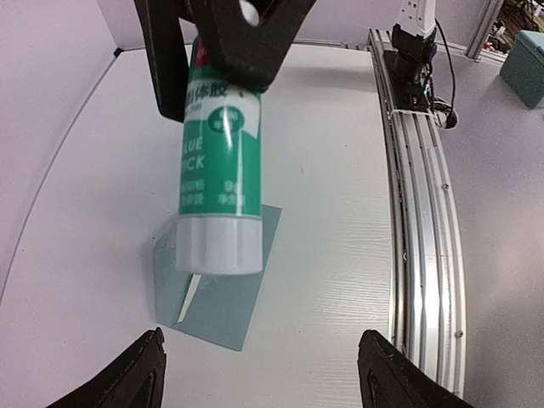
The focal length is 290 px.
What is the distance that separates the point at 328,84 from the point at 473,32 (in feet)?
1.575

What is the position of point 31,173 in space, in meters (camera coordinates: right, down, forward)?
(-0.518, -0.056, 0.498)

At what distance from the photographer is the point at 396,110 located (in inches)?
20.23

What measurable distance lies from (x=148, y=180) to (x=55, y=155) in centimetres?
30.1

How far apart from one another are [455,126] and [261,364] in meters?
0.562

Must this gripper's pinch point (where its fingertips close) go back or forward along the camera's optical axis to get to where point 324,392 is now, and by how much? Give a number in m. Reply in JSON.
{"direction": "forward", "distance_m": 0.226}

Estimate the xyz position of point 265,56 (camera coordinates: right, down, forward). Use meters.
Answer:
(0.000, -0.033, 0.061)

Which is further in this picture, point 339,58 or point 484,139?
point 339,58

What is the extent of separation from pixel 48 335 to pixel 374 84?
0.812 m

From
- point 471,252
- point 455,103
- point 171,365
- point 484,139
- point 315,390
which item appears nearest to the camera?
point 315,390

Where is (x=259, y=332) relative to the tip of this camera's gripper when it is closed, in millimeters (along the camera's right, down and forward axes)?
(-6, 128, 271)

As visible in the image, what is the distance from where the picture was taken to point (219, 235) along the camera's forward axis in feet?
0.186

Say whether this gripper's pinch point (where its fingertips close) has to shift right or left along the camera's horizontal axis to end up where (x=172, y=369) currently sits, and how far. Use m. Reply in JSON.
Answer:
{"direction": "left", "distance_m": 0.128}

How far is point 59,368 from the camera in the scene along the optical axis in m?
0.340

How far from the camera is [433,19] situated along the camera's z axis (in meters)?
0.380

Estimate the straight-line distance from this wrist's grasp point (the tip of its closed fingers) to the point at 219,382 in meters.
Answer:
0.316

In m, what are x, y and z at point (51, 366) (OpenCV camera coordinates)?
(-0.360, 0.284, 0.340)

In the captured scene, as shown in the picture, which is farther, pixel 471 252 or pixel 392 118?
pixel 392 118

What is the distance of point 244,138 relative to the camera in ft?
0.203

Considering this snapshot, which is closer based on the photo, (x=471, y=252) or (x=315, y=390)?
(x=315, y=390)

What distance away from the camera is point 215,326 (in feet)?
1.216

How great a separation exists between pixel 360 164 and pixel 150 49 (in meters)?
0.451

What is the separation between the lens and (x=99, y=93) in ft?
2.086

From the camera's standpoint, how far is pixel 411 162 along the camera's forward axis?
1.512 ft

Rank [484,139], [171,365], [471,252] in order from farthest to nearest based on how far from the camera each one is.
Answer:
[484,139]
[471,252]
[171,365]

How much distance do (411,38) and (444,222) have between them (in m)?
0.331

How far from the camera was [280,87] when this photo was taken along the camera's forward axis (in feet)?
1.897
